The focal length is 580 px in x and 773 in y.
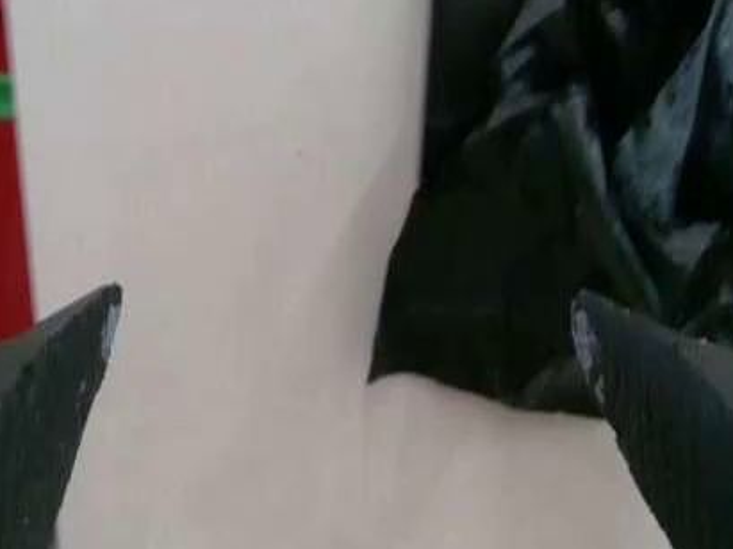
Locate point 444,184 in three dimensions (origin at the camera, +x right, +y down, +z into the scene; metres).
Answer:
(0.072, -0.063, 0.564)

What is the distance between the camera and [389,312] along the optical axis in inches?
23.76

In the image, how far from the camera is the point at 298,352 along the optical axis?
2.037 feet

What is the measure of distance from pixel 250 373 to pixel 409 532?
0.251m

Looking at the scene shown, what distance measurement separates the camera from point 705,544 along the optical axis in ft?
0.320

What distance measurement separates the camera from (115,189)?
54.6 cm

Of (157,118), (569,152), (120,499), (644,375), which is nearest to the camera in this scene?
(644,375)

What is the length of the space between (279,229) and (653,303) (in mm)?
331

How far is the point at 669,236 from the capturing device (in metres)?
0.437

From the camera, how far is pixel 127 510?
63.9cm

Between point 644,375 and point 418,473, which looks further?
point 418,473

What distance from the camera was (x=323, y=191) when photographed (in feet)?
1.907

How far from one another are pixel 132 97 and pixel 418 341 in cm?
33.3

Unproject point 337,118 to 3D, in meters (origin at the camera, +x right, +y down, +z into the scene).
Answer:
(-0.030, -0.113, 0.565)

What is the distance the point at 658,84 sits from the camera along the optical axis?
44.7 cm

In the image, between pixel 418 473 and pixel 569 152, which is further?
pixel 418 473

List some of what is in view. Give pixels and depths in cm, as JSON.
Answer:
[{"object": "bag", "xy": [621, 143], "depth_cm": 43.8}]

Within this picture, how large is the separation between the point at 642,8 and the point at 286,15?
0.290m
